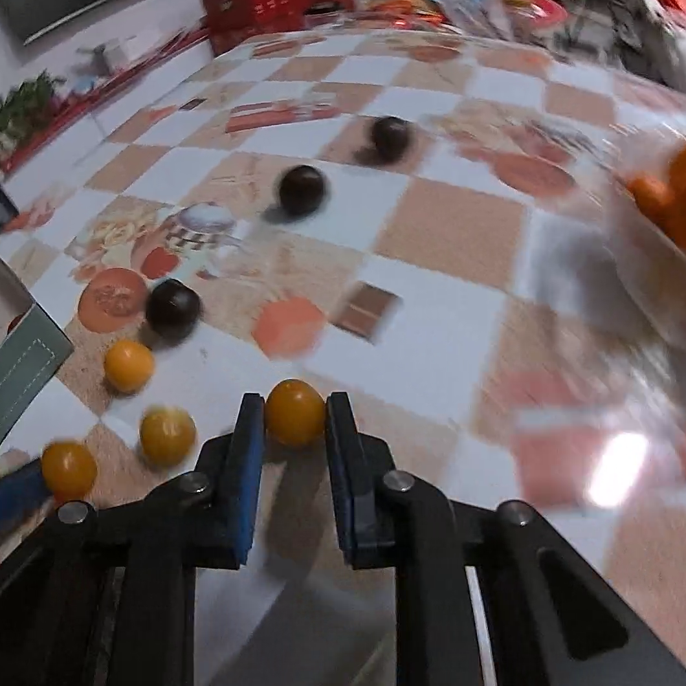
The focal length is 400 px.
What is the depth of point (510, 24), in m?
0.569
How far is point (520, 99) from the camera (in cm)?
23.8
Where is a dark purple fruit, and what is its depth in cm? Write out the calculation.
Position in the image: (303, 187)
Edges: (277, 191), (326, 191)
Span in pixels = 326 − 277 = 49 px
True span ≈ 2.4 cm
Distance = focal length × true span ÷ span in pixels = 400 × 2.4 ÷ 49 = 19.6 cm
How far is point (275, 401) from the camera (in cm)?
11.9
